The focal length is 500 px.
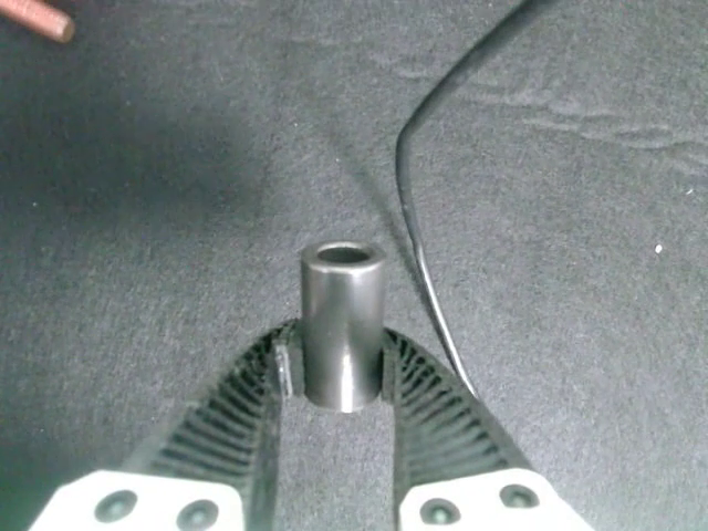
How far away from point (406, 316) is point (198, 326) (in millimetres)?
78

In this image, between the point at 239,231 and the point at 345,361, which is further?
the point at 239,231

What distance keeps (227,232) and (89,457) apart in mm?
94

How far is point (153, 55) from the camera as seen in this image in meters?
0.174

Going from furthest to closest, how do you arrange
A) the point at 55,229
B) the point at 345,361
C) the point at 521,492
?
the point at 55,229
the point at 345,361
the point at 521,492

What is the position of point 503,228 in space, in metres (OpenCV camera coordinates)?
(0.061, -0.012, 0.198)

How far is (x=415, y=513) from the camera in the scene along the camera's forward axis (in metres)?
0.074

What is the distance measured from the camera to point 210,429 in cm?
8.9

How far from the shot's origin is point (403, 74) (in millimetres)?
188

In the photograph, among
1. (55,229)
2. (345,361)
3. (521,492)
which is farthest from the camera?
(55,229)

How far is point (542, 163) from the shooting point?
0.199 metres

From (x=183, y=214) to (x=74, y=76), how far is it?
0.057m

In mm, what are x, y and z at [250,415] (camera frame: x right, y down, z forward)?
(-18, 29, 94)

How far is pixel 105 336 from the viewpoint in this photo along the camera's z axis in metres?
0.178

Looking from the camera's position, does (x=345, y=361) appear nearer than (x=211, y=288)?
Yes

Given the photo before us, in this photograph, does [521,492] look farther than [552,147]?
No

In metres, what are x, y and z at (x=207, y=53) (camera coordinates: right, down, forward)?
(-0.049, -0.072, 0.177)

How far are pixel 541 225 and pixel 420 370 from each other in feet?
0.379

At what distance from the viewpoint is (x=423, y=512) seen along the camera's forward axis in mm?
74

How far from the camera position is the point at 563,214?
20.1cm

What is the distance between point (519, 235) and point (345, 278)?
115 millimetres

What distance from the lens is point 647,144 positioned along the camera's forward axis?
205 millimetres

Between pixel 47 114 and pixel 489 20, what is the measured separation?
0.164m
